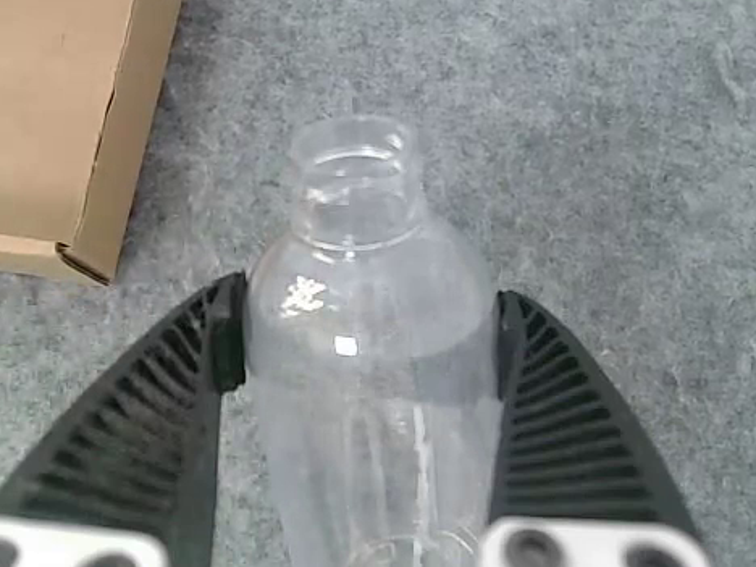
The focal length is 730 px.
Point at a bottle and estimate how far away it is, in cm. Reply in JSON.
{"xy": [372, 327], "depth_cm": 13.4}
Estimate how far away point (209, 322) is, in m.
0.12
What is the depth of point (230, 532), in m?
0.24
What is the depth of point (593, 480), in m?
0.09
